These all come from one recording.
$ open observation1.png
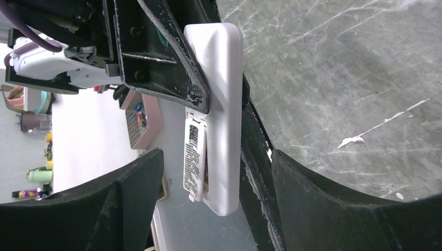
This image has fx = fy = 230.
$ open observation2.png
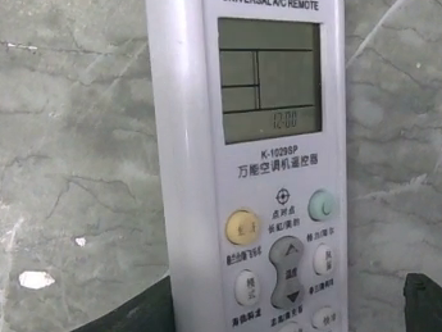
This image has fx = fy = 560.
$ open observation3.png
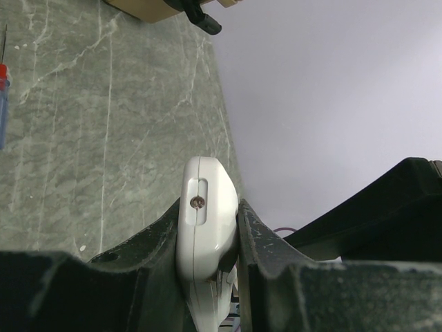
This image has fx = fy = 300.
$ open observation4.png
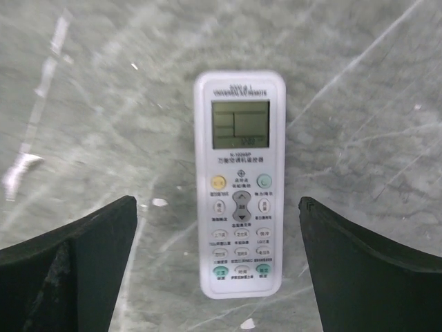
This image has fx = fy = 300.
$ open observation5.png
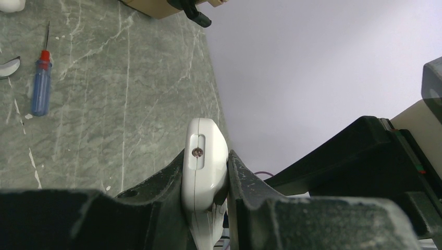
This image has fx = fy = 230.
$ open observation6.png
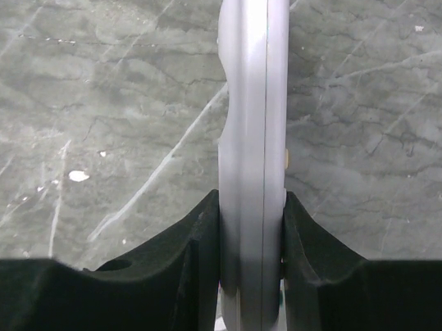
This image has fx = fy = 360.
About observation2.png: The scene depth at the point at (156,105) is 116 millimeters.
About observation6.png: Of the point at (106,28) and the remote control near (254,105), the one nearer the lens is the remote control near (254,105).
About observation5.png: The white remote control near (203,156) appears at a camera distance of 103 millimeters.
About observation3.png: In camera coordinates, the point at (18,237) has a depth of 284 millimeters.
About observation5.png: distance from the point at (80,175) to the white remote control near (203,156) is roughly 280 millimeters
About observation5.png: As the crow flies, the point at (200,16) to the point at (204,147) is 359 millimeters.
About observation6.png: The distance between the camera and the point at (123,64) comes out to 157 millimeters.
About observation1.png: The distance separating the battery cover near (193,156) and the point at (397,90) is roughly 274 millimeters.
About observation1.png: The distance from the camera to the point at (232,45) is 120 millimeters.
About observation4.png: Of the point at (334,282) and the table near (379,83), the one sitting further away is the table near (379,83).
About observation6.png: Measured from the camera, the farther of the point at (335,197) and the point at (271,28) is the point at (335,197).
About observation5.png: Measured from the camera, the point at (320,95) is 707 millimeters away.
